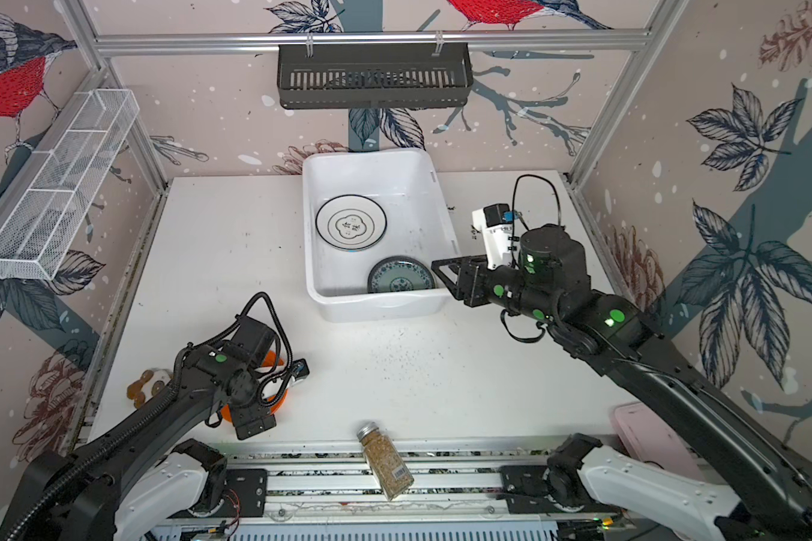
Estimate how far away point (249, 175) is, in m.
1.263
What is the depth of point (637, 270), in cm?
101.3
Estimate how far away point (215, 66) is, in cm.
102.6
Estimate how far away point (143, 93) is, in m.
1.069
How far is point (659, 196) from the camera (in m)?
0.928
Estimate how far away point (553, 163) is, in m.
1.227
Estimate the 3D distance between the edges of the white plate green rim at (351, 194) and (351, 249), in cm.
15.8
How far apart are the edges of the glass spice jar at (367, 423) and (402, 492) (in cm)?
11.7
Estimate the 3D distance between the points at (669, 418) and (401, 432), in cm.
46.9
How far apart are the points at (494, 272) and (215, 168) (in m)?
0.885
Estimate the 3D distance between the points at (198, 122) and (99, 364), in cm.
61.5
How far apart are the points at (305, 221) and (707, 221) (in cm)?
76.6
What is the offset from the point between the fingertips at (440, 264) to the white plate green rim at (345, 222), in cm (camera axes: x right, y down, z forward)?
-15.4, -6.5, 39.9
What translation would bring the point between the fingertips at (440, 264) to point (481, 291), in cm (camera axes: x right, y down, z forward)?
3.8, 2.8, -9.1
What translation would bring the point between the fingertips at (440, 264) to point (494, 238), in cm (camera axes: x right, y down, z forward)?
6.1, -4.7, -8.1
